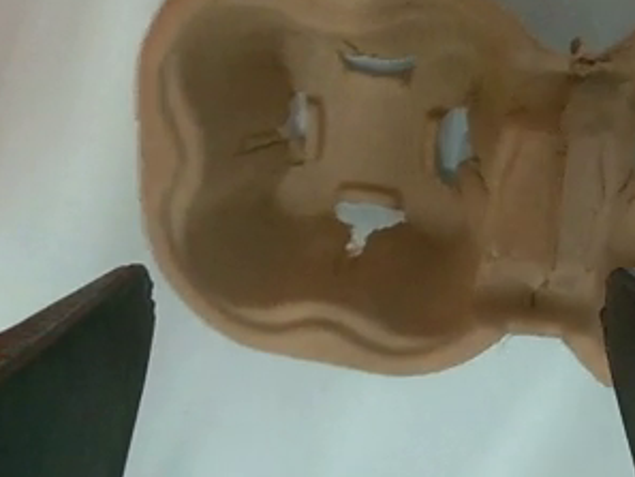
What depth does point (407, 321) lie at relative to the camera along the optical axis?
0.719ft

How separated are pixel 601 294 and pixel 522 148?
0.145 feet

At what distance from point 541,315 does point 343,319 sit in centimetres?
5.2

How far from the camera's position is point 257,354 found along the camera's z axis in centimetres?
28.5

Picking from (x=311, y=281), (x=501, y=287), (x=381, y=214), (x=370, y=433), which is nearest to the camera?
(x=501, y=287)

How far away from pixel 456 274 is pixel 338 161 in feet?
0.164

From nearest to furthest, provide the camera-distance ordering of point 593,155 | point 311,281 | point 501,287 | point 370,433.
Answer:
1. point 593,155
2. point 501,287
3. point 311,281
4. point 370,433

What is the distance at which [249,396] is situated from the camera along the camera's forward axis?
0.957ft

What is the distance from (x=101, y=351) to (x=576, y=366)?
0.178 meters

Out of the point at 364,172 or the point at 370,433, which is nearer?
the point at 364,172

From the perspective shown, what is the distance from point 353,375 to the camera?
0.918 feet

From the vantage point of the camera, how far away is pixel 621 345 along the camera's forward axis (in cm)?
13.9

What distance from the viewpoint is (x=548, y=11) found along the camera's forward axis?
0.734 feet

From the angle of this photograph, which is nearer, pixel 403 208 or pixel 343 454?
pixel 403 208

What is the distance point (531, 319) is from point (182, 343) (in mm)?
131

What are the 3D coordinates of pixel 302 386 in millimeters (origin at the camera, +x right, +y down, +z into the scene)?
(-4, 49, 286)

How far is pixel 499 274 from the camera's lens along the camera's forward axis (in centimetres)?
20.3

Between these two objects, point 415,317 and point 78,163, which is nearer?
point 415,317

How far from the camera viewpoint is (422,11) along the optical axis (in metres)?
0.188

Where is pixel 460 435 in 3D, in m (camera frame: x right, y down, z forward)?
(0.048, 0.065, 0.279)

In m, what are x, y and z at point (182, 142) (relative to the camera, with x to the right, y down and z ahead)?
(-0.034, -0.025, 0.217)

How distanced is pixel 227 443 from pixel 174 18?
0.519 ft

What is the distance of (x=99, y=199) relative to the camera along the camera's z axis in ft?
0.907
